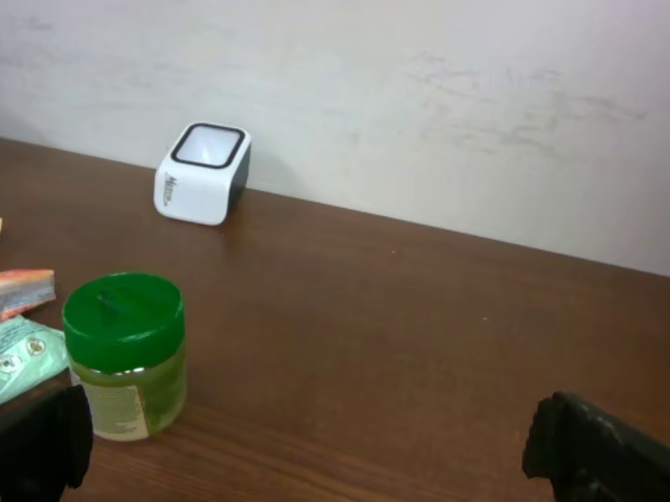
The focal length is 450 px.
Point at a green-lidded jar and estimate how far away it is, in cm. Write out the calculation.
Location: (123, 311)
Edge pixels: (118, 273), (137, 438)
Size in the image = √((137 − 118)² + (438 − 273)²) = 166 px
Physical size ≈ 10.0 cm
Distance from the camera = focal length × physical size ÷ size in the image = 450 × 10.0 ÷ 166 = 27.1 cm
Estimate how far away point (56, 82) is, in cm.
65.3
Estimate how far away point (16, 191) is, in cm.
55.6
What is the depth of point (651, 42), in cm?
46.5
